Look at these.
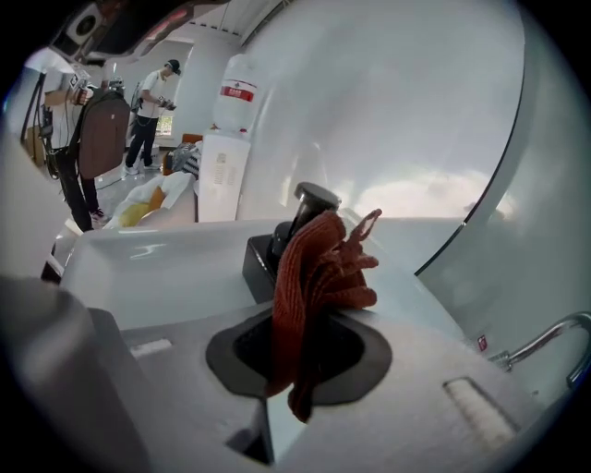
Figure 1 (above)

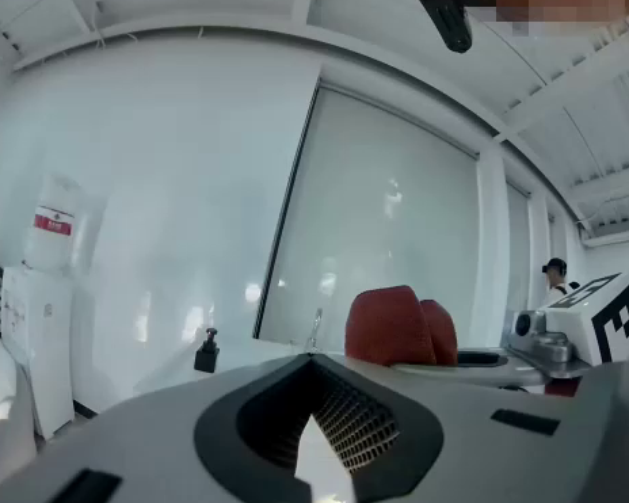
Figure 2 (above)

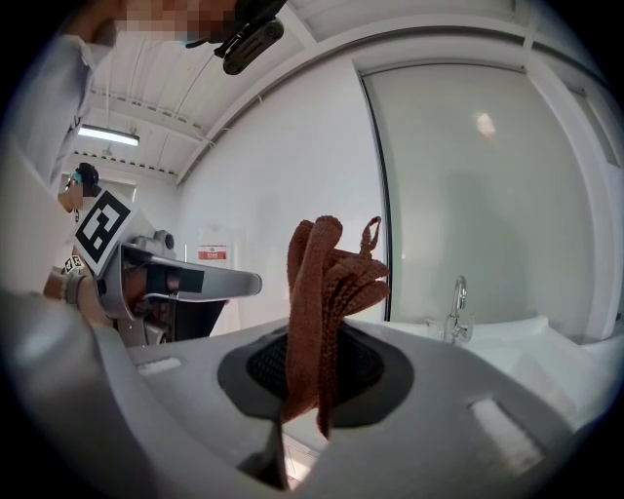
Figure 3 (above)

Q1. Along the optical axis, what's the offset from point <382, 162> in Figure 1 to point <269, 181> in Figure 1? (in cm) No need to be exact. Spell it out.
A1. Forty-one centimetres

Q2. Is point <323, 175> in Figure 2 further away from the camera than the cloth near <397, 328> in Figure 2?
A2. Yes

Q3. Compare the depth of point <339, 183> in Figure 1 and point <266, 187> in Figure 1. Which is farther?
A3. Point <266, 187> in Figure 1

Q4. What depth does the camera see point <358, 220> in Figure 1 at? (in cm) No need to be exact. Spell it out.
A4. Thirty-four centimetres

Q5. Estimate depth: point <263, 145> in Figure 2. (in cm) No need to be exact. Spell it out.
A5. One hundred two centimetres

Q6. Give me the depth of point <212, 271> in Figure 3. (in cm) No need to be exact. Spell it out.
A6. Eleven centimetres

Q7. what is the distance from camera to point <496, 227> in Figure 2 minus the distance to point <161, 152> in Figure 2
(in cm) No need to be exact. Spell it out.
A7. Fifty-one centimetres

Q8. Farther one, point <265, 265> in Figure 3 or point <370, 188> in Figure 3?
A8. Point <265, 265> in Figure 3

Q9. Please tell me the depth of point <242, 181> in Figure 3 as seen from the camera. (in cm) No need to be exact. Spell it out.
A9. One hundred sixteen centimetres

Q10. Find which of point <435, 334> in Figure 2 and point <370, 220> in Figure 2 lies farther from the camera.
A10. Point <370, 220> in Figure 2

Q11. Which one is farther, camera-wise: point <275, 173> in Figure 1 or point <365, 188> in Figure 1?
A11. Point <275, 173> in Figure 1

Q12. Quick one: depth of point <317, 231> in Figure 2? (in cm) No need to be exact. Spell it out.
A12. One hundred eighteen centimetres

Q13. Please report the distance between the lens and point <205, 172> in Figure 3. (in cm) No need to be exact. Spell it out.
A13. One hundred eighty-one centimetres

